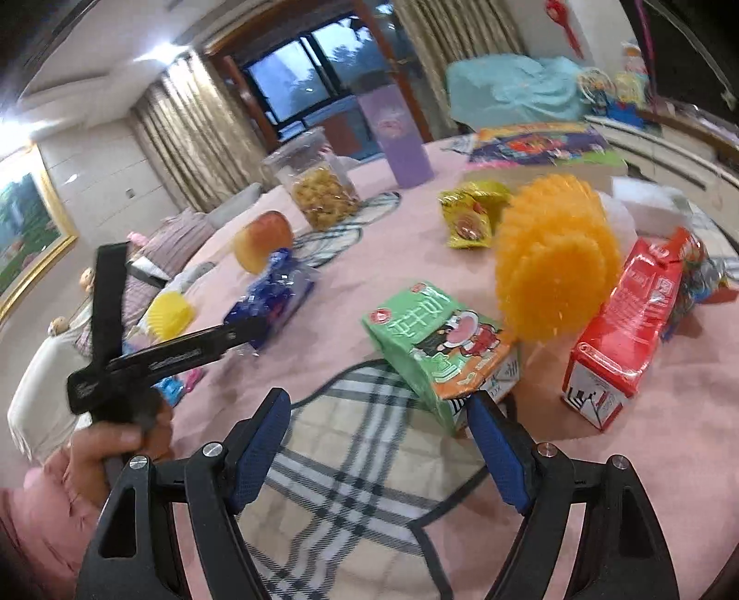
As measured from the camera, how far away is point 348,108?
304.9 centimetres

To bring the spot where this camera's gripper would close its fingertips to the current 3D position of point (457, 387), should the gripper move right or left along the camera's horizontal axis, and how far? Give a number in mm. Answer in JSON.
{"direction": "right", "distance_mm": 33}

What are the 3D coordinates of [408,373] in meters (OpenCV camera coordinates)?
(0.017, 0.030, 0.147)

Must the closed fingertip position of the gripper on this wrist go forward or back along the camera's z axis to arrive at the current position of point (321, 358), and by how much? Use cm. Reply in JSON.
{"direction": "forward", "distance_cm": 8.1}

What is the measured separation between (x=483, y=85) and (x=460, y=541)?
7.278 feet

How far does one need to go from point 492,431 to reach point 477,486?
1.65 inches

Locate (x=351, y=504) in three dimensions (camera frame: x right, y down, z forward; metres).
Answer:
(-0.013, 0.095, 0.122)

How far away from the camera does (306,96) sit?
2.91m

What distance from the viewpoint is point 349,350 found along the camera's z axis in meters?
0.20

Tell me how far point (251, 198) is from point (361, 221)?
2.30 m

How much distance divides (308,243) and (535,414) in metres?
0.37

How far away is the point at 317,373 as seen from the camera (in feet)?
0.66

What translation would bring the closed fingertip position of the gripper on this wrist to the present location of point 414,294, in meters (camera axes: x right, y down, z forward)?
(0.022, -0.050, 0.040)

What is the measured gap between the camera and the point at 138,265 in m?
1.49

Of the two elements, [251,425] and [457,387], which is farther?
[457,387]

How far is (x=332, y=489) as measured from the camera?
13.2 cm

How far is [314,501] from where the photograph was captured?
0.423 ft

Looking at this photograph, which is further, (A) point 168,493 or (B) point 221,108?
(B) point 221,108

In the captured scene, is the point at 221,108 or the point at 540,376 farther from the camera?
the point at 221,108

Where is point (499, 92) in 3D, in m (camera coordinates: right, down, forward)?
(0.798, -1.459, 1.278)

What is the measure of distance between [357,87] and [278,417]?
1.393ft

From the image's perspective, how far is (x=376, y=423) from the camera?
15.2 cm

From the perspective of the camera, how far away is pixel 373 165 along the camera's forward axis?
63.8cm

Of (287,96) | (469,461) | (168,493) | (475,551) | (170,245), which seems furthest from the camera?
(287,96)

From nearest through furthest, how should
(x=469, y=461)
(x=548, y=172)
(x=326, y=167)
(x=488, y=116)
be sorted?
(x=469, y=461) → (x=548, y=172) → (x=326, y=167) → (x=488, y=116)

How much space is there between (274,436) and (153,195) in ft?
10.19

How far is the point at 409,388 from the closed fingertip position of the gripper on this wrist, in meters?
0.04
